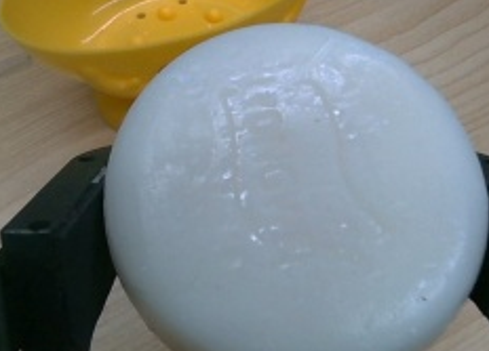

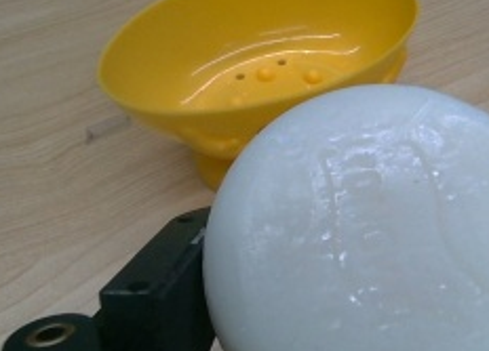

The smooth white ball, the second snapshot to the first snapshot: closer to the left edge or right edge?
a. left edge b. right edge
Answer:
a
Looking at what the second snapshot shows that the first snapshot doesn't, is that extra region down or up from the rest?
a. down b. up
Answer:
b
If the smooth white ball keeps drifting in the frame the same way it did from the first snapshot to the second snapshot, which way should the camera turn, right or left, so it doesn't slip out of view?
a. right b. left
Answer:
a
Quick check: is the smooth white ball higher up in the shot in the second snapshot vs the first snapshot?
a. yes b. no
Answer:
b
